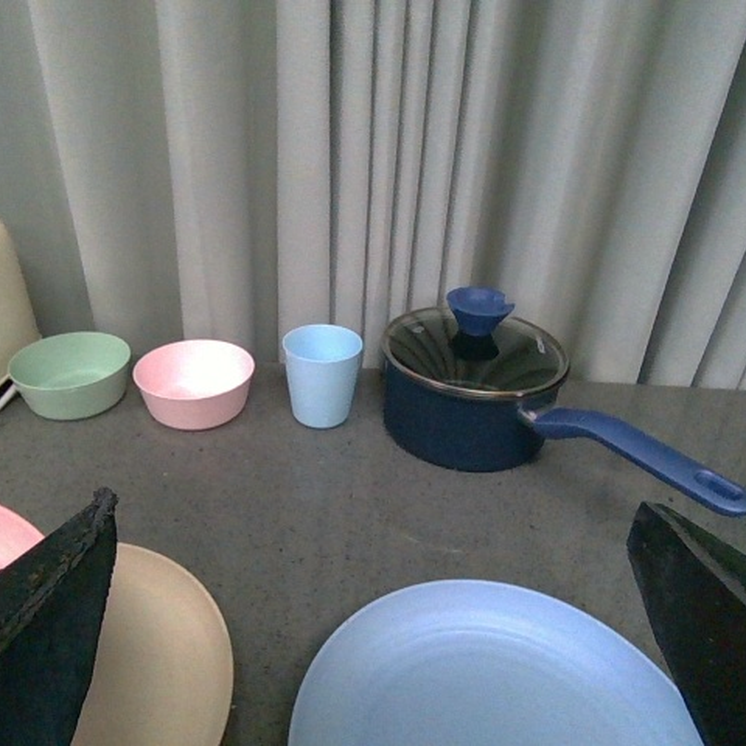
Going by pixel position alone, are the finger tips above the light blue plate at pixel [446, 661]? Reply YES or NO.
YES
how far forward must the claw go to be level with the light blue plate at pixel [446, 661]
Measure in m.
0.164 metres
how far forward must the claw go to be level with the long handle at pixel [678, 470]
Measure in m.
0.256 metres
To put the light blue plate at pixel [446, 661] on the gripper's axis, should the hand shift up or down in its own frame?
Down
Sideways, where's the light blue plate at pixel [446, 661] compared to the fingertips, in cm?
Right: 7.0 centimetres
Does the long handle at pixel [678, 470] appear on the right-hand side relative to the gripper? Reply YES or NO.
YES
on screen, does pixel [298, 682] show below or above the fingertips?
Below
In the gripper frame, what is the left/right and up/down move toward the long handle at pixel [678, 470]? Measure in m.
Right: 0.236 metres, then down: 0.192 metres
